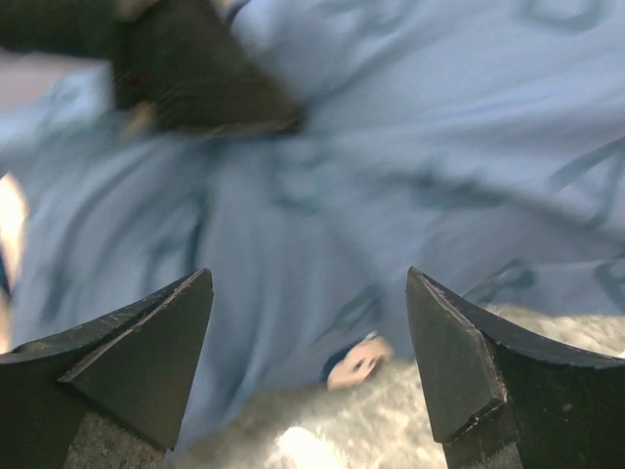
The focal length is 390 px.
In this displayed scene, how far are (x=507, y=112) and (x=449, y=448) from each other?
0.175 metres

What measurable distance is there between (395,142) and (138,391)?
0.579 feet

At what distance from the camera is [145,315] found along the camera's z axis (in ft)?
0.321

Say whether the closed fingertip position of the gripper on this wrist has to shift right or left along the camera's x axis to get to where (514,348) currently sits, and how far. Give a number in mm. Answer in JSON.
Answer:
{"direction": "right", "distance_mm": 44}

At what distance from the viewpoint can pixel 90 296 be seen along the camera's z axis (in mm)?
231

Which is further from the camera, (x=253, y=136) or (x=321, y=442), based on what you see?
(x=321, y=442)

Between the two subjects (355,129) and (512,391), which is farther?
(355,129)

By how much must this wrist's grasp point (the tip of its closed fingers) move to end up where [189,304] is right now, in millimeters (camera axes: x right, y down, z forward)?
(-38, 5, -23)

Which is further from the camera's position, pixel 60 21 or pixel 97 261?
pixel 97 261

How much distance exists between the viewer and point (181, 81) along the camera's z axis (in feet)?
0.533

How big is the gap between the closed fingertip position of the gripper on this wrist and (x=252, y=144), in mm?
112

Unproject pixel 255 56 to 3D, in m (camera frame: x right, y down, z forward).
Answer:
(-0.031, -0.083, 0.179)

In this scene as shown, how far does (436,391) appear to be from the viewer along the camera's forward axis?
109 mm

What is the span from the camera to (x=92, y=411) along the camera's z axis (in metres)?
0.074

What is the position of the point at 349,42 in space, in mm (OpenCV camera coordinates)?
(16, -105, 210)

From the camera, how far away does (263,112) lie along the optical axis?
0.631 ft

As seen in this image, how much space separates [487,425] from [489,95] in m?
0.185

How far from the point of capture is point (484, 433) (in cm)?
7.7

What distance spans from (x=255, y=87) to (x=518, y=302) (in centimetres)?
26.6

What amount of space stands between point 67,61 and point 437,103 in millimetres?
179

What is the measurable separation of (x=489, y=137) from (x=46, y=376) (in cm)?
21.7

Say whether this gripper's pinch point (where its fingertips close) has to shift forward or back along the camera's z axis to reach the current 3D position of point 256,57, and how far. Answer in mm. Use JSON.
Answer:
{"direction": "forward", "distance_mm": 31}

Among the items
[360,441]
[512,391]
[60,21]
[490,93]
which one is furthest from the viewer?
[360,441]

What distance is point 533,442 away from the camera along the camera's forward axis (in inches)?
2.47

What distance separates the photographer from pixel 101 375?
0.252 feet

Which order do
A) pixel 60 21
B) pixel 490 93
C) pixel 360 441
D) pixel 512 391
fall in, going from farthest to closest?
pixel 360 441, pixel 490 93, pixel 60 21, pixel 512 391

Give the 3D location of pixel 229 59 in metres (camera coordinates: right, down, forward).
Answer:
(-0.041, -0.078, 0.171)
